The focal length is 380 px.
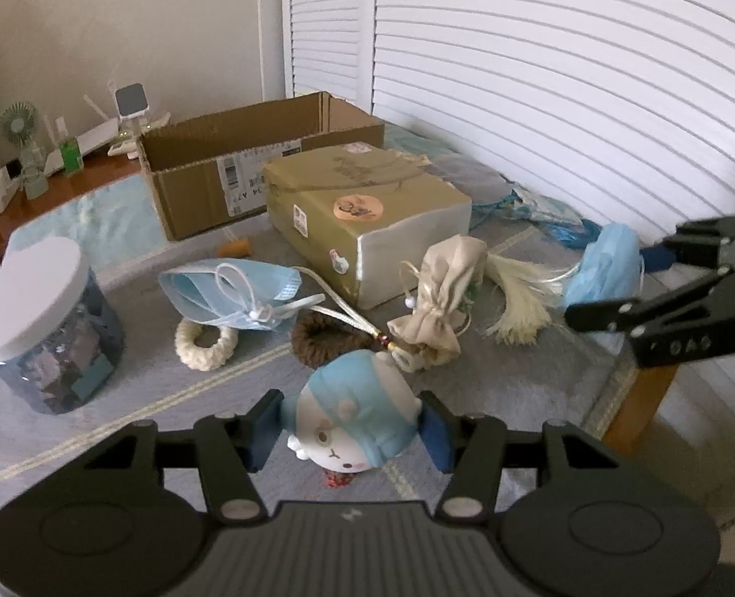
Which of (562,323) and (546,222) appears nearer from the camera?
(562,323)

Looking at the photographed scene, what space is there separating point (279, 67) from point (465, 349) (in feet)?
3.21

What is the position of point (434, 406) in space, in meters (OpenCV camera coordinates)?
(0.022, 0.035, 0.118)

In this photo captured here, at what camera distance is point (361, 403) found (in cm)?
11.9

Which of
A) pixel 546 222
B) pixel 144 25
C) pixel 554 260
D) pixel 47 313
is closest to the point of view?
pixel 47 313

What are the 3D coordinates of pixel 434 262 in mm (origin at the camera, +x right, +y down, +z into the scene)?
(35, -19, 194)

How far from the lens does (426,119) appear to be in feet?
1.64

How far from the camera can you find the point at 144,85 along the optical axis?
713 millimetres

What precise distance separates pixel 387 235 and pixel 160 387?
15.8cm

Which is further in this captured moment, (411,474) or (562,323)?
(562,323)

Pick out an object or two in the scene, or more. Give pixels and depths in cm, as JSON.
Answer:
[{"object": "white-lidded jar", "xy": [42, 323], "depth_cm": 14.0}, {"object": "soft blue-and-white doll", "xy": [356, 414], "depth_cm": 11.8}, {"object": "brown scrunchie", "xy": [325, 339], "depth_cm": 21.0}, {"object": "gold closed box", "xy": [361, 212], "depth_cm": 21.5}, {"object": "open cardboard box", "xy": [234, 156], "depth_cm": 27.4}, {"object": "cream scrunchie", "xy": [204, 344], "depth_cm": 21.3}]

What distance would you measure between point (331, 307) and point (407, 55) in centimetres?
43.8

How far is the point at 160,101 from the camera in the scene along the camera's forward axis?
0.77 m

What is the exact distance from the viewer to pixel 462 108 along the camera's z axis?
17.16 inches

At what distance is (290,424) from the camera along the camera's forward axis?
0.12 m

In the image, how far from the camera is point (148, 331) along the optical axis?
22.3cm

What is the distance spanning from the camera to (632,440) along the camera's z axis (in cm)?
17.0

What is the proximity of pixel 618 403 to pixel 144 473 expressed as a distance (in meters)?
0.24
